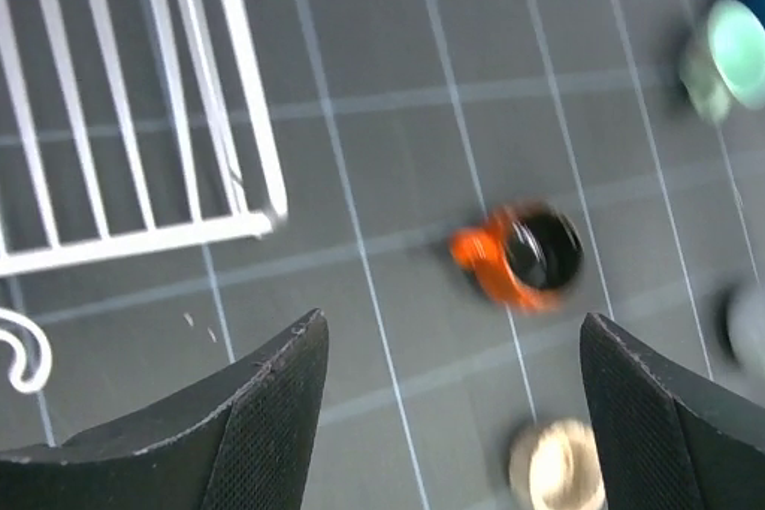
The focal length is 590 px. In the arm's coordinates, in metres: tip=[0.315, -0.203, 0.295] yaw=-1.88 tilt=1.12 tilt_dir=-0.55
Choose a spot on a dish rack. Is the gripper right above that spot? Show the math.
Dish rack: at (41, 235)
Where the gripper would land: (272, 348)
Gap right in the picture: about -0.136 m
Gap up in the picture: about 0.064 m
Picture right, in the arm's axes = (cos(yaw), sin(yaw)) = (cos(-1.88), sin(-1.88)) = (-0.304, -0.953)
Picture up, in the arm's axes = (-sin(yaw), cos(yaw)) = (0.953, -0.304)
Move = gap right * picture right + gap up * picture up = -0.136 * (-0.304, -0.953) + 0.064 * (0.953, -0.304) = (0.102, 0.110) m
Goal = tip + move = (0.315, -0.203) + (0.102, 0.110) = (0.417, -0.093) m
Distance to move = sqrt(0.102^2 + 0.110^2) = 0.150 m
Lined up (within 0.02 m)? 0.150 >= 0.02, so no
